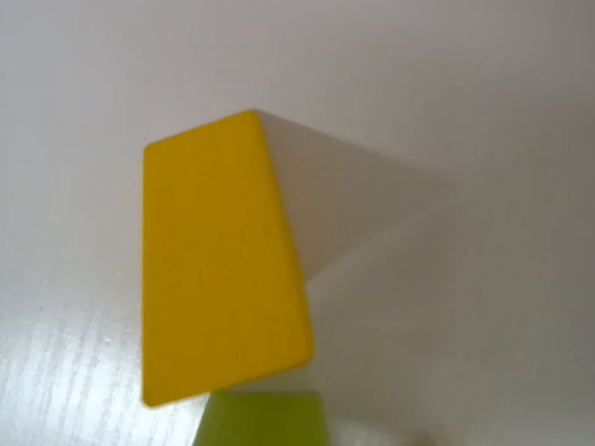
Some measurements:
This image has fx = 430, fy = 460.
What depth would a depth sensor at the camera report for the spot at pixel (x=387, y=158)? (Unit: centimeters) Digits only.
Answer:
10.6
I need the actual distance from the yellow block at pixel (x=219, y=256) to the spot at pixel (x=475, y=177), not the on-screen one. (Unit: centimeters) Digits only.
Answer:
6.6
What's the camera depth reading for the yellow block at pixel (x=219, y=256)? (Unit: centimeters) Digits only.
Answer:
8.0
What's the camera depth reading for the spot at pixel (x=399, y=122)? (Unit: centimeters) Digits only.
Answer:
10.5
